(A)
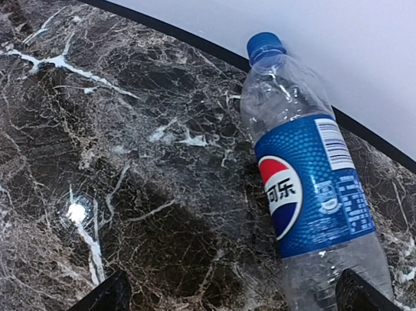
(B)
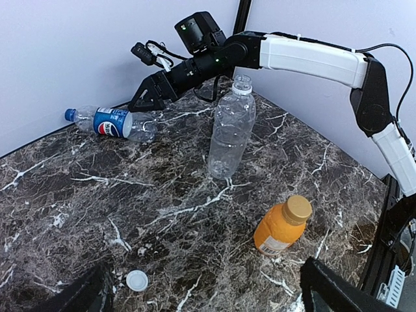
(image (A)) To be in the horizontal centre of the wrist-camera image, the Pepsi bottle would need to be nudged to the left.
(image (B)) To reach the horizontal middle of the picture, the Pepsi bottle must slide right.
